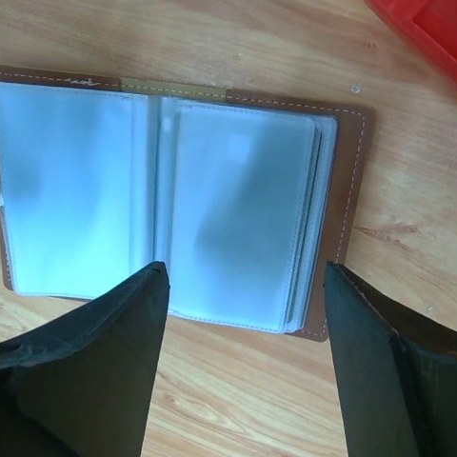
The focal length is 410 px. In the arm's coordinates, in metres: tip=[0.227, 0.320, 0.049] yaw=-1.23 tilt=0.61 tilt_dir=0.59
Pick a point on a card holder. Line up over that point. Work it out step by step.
Card holder: at (200, 180)
Where the gripper would land: (241, 253)
Offset right in the image ≈ -0.016 m
Offset up in the image ≈ 0.031 m
Image right, in the arm's axes = (cos(yaw), sin(yaw)) = (cos(-1.23), sin(-1.23)) = (0.334, -0.942)
Image up, in the arm's axes = (-sin(yaw), cos(yaw)) = (0.942, 0.334)
Move = offset right × image right + offset up × image up = -0.016 × (0.334, -0.942) + 0.031 × (0.942, 0.334) = (0.024, 0.025) m
New position = tip + move = (0.227, 0.320) + (0.024, 0.025) = (0.251, 0.345) m
Distance to move = √(0.024² + 0.025²) = 0.035 m
Lined up to begin with (within 0.02 m)? 0.035 ≥ 0.02, so no
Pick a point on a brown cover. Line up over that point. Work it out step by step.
Brown cover: at (354, 116)
Where the gripper would land: (241, 253)
Offset right in the image ≈ 0.044 m
Offset up in the image ≈ 0.055 m
Image right, in the arm's axes = (cos(yaw), sin(yaw)) = (cos(-1.23), sin(-1.23)) = (0.334, -0.942)
Image up, in the arm's axes = (-sin(yaw), cos(yaw)) = (0.942, 0.334)
Move = offset right × image right + offset up × image up = 0.044 × (0.334, -0.942) + 0.055 × (0.942, 0.334) = (0.067, -0.023) m
New position = tip + move = (0.227, 0.320) + (0.067, -0.023) = (0.294, 0.297) m
Distance to move = √(0.067² + (-0.023)²) = 0.071 m
Lined up to begin with (within 0.02 m)? 0.071 ≥ 0.02, so no
